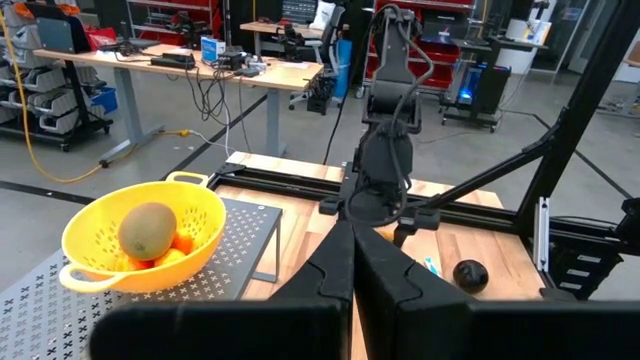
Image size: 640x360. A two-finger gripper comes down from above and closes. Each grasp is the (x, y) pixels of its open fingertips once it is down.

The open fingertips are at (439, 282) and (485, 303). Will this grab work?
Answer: No

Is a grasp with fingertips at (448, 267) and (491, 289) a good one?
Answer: Yes

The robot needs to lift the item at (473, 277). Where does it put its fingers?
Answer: [[447, 272], [490, 289]]

